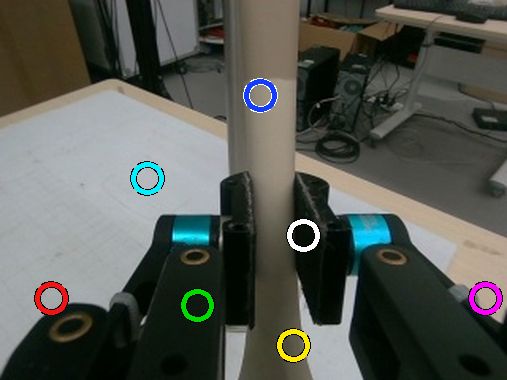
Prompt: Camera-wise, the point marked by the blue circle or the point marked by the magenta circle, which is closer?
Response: The point marked by the blue circle

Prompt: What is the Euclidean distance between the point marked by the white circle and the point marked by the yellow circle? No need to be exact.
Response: Roughly 54 mm

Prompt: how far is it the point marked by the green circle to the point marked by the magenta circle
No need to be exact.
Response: Roughly 442 mm

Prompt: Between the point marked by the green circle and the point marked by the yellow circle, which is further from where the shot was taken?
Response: The point marked by the yellow circle

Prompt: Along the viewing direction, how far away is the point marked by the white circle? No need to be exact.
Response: Roughly 93 mm

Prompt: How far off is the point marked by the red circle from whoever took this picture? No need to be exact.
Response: Roughly 375 mm

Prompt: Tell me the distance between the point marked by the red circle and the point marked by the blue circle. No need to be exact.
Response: Roughly 396 mm

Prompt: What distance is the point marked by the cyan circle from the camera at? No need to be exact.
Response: Roughly 550 mm

